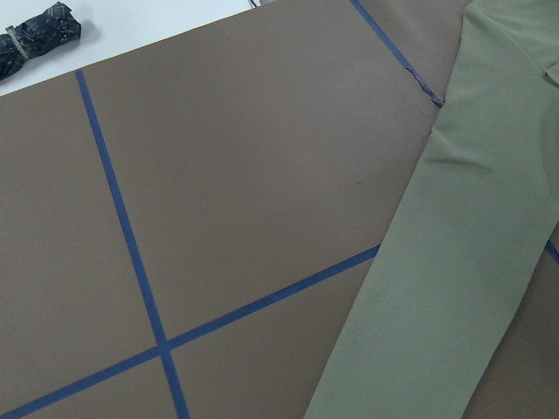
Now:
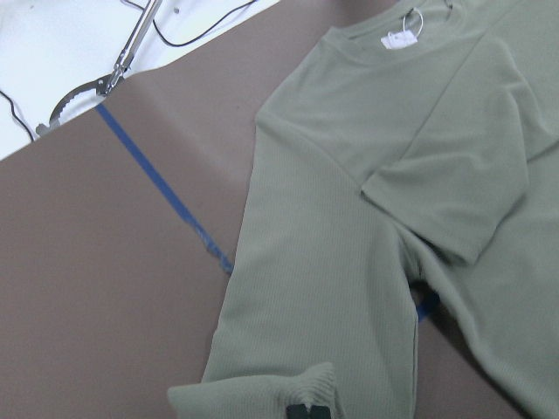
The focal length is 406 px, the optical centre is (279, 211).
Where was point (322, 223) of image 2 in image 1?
[511, 88]
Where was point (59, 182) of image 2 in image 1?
[312, 26]
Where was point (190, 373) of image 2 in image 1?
[410, 156]
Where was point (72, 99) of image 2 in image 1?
out of view
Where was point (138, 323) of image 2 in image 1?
[374, 121]
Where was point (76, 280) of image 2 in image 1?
[328, 88]
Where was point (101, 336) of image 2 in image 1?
[348, 124]
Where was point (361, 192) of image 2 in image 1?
[544, 74]
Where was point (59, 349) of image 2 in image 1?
[319, 125]
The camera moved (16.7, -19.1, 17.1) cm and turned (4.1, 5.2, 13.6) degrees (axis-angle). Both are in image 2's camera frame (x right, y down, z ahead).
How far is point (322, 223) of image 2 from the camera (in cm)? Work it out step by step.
Same point in image 1: (511, 88)
Lens distortion: small
Without the rotation = (511, 88) rotated by (-4.1, -5.2, -13.6) degrees = (431, 80)
Shift in y = 80 - 223 = -143 px
Pixels from centre = 80 - 211 = -131 px
Depth = (focal length · move down - pixels from centre · move ahead) / shift = (406 · (-19.1) - (-131) · 17.1) / (-143) = (-7754.6 - (-2240.1)) / (-143) = -5514.5 / (-143) = 38.6 cm
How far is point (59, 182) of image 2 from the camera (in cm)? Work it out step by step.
Same point in image 1: (312, 26)
Lens distortion: small
Without the rotation = (312, 26) rotated by (-4.1, -5.2, -13.6) degrees = (235, 61)
Shift in x = 235 - 59 = 176 px
Pixels from centre = 235 - 279 = -44 px
Depth = (focal length · move right - pixels from centre · move ahead) / shift = (406 · 16.7 - (-44) · 17.1) / 176 = (6780.2 - (-752.4)) / 176 = 7532.6 / 176 = 42.8 cm
